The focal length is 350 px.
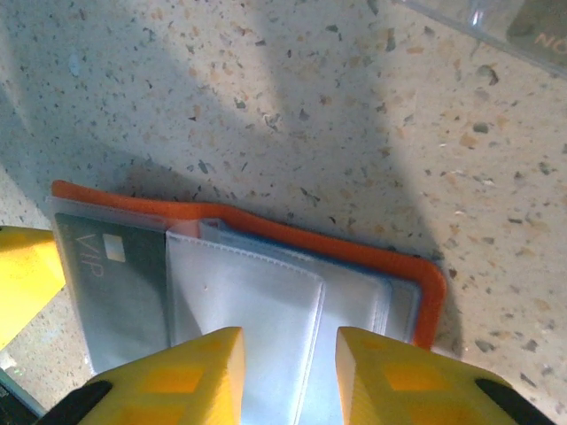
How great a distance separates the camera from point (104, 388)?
0.203 feet

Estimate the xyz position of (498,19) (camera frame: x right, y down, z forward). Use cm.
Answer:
(4.1, -3.8, 6.7)

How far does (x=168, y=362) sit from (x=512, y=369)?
0.272 ft

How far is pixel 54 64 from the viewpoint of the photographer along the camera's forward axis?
14.2 centimetres

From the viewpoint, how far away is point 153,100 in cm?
12.0

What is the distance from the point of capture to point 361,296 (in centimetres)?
9.4

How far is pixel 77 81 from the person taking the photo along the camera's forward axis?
137 millimetres

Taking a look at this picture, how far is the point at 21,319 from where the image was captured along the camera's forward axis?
165mm

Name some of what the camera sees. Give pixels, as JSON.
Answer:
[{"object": "clear rack", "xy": [496, 23]}]

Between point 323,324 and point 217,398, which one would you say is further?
point 323,324

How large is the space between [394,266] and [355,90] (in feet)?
0.150

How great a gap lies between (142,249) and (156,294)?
0.018 metres

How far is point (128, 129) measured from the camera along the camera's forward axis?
0.131 metres

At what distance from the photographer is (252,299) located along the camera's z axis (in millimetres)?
108

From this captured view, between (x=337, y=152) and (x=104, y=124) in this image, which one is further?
(x=104, y=124)

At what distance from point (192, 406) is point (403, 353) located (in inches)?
1.73

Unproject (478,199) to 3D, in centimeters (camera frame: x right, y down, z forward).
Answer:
(4.4, -0.4, 7.8)

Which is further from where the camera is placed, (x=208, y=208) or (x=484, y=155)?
(x=208, y=208)
